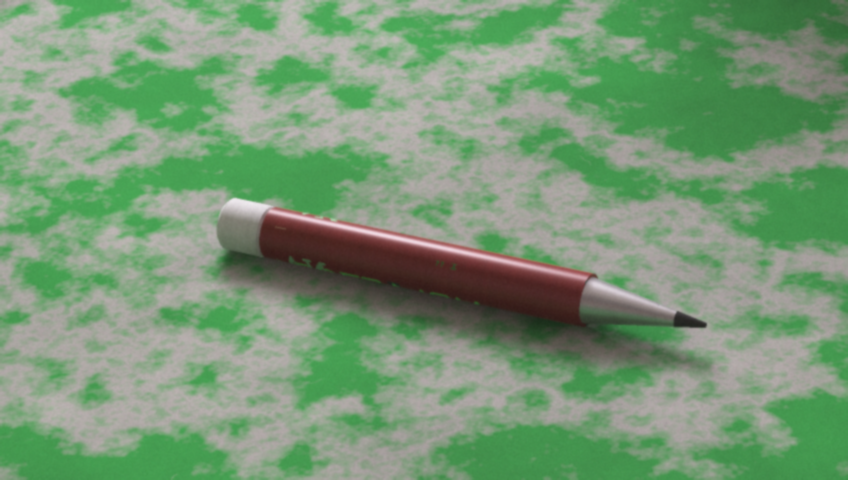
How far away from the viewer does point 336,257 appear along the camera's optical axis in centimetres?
63.6

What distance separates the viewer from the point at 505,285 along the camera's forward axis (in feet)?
2.02

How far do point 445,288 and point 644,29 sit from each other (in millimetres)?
163

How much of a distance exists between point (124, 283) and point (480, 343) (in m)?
0.10

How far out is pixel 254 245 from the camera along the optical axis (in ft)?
2.12

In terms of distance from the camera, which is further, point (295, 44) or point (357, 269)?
point (295, 44)

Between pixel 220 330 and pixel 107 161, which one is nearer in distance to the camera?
pixel 220 330

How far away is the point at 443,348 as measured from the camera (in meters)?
0.61

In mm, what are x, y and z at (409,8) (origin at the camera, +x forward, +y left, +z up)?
(775, 5, 72)

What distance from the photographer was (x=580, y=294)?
609 mm

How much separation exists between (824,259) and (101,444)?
191 millimetres

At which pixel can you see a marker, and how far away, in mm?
(438,268), 624 mm

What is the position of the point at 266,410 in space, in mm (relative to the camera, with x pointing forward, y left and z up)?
(594, 38, -41)

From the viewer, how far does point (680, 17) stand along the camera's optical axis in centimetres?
76.0

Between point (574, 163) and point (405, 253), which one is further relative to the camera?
point (574, 163)

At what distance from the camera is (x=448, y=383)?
0.60 m

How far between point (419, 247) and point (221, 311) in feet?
0.17

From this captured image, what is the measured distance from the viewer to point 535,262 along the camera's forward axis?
2.031 ft
